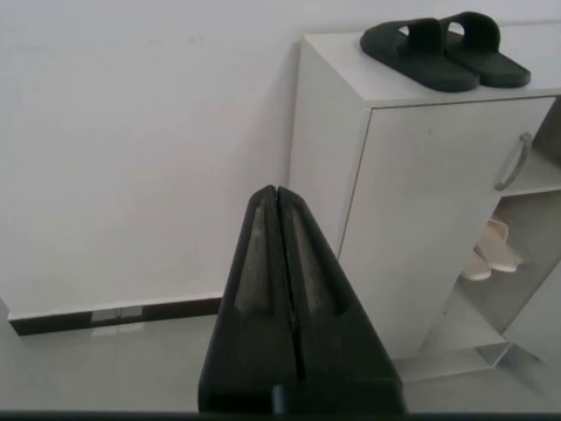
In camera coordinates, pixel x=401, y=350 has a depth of 0.856 meters.
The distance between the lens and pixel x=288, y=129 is 0.754 meters.
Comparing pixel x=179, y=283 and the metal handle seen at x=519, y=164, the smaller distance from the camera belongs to the metal handle seen at x=519, y=164.
